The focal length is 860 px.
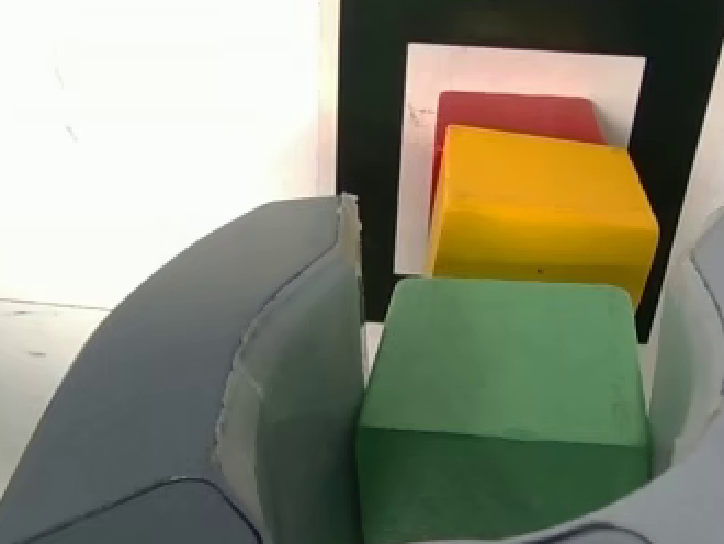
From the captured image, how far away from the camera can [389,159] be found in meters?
0.241

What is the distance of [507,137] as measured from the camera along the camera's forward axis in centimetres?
19.0

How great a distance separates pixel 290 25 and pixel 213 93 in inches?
1.15

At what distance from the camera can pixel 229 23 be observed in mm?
226

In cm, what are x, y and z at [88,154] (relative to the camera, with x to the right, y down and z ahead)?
(-8.0, -3.4, 24.9)

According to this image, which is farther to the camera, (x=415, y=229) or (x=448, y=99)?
(x=415, y=229)

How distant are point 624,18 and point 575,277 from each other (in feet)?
0.285

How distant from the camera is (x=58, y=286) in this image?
27.4cm

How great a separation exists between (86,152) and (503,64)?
0.398 ft

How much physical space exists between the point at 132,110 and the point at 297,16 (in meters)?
0.055

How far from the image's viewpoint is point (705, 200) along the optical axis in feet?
0.782

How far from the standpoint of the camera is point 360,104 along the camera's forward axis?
23.4cm

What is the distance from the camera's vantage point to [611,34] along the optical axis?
0.715ft

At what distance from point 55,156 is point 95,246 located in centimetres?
3.1

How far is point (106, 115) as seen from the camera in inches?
9.54

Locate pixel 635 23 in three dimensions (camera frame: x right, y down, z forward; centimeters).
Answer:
(6.9, -6.3, 21.6)

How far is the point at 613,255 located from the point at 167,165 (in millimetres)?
138

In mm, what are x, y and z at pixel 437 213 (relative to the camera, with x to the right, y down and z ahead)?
(15, -12, 173)

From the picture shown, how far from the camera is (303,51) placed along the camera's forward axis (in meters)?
0.228
